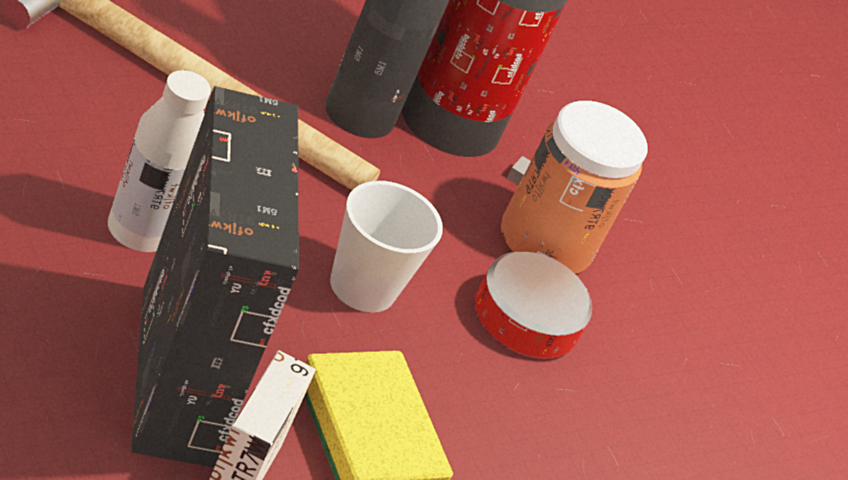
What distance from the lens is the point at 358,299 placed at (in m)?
1.46

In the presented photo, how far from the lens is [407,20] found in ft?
5.04

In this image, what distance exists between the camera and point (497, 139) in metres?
1.65

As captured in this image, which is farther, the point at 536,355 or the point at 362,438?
the point at 536,355

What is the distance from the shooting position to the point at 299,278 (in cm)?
147.5

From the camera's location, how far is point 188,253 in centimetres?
124.5

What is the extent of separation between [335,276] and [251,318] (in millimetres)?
251

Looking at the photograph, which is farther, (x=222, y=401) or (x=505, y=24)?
(x=505, y=24)

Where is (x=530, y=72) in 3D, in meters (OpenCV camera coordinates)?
(0.086, -0.134, 1.607)

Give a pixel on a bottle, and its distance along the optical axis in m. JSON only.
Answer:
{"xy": [158, 162], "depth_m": 1.383}

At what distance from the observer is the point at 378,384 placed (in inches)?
54.55

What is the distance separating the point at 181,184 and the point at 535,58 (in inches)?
14.68

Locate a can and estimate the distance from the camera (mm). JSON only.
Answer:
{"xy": [533, 305], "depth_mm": 1486}

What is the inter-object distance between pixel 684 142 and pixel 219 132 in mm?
618

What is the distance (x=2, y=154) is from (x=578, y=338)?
0.45 meters

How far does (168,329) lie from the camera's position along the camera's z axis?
4.129 ft

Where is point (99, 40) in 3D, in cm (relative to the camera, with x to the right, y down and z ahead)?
(-25.8, -15.9, 159.2)

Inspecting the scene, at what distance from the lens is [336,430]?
4.409 ft

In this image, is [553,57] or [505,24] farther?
[553,57]
